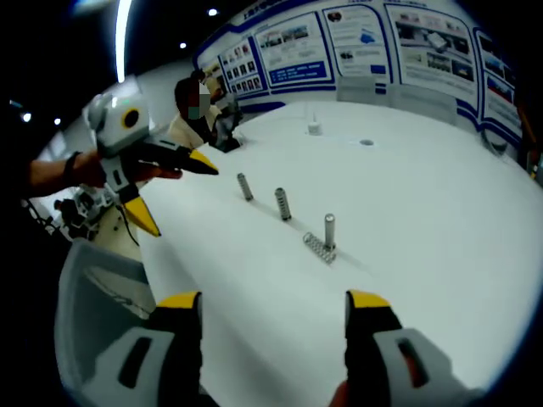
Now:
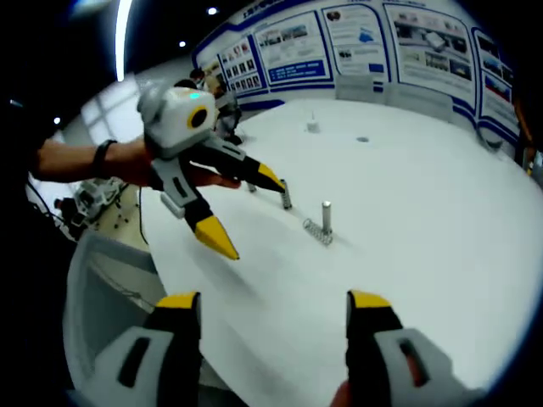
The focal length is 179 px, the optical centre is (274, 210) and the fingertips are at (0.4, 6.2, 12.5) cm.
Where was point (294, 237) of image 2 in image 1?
[293, 250]
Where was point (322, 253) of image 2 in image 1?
[324, 270]
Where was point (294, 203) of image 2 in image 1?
[294, 213]
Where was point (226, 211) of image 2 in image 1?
[222, 221]
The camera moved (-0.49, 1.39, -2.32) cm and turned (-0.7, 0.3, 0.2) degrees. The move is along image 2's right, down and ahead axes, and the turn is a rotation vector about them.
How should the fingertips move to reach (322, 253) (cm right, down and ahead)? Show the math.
Same point in image 1: (324, 270)
Lens distortion: too large to triangulate
Estimated depth: about 23.3 cm
Right of the camera: about 6.6 cm
Down from the camera: about 6.0 cm
From the fingertips = (right, down, depth) - fingertips = (6.6, 6.0, 23.3) - (0.4, 6.2, 12.5) = (6.2, -0.2, 10.8) cm
Between the fingers? no
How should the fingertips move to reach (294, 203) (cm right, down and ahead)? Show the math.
Same point in image 1: (294, 213)
Lens distortion: small
Without the rotation = (294, 213) rotated by (0.7, -0.3, -0.2) degrees = (293, 211)
Disparity in y = 211 - 203 = 8 px, too small to triangulate
Estimated depth: about 32.1 cm
Right of the camera = (x - centre x) * depth / focal length = (294 - 274) * 32.1 / 179 = 3.6 cm
Down from the camera = (y - centre y) * depth / focal length = (203 - 210) * 32.1 / 179 = -1.3 cm
From the fingertips = (right, down, depth) - fingertips = (3.6, -1.3, 32.1) - (0.4, 6.2, 12.5) = (3.2, -7.5, 19.6) cm
Between the fingers? no
